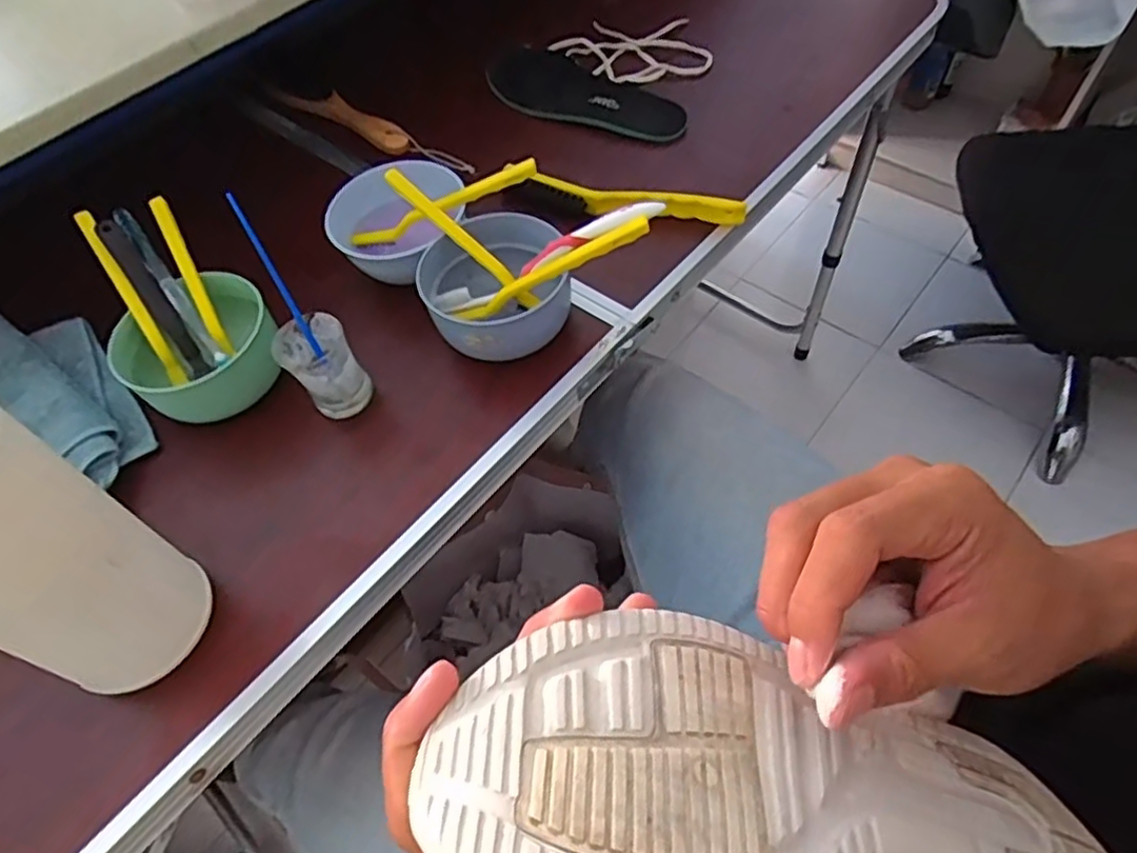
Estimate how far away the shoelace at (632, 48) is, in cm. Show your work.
Edges: (551, 51), (699, 46)
True size parallel to the image plane ~ 16.1 cm
Size in the image = sqrt((699 - 551)**2 + (51 - 46)**2) = 148 px
Focal length ~ 680 px
Depth = focal length * true size / size in the image = 680 * 16.1 / 148 = 74.0 cm
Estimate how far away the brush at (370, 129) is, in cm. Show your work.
Edges: (266, 85), (475, 171)
True size parallel to the image plane ~ 22.8 cm
Size in the image = sqrt((475 - 266)**2 + (171 - 85)**2) = 226 px
Depth = focal length * true size / size in the image = 680 * 22.8 / 226 = 68.6 cm
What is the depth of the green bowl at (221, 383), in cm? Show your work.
Edges: (116, 379), (264, 300)
True size parallel to the image plane ~ 12.3 cm
Size in the image = sqrt((264 - 116)**2 + (379 - 300)**2) = 168 px
Depth = focal length * true size / size in the image = 680 * 12.3 / 168 = 49.8 cm
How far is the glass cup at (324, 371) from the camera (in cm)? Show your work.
Edges: (293, 320), (347, 419)
True size parallel to the image plane ~ 8.1 cm
Size in the image = sqrt((347 - 293)**2 + (419 - 320)**2) = 113 px
Depth = focal length * true size / size in the image = 680 * 8.1 / 113 = 48.7 cm
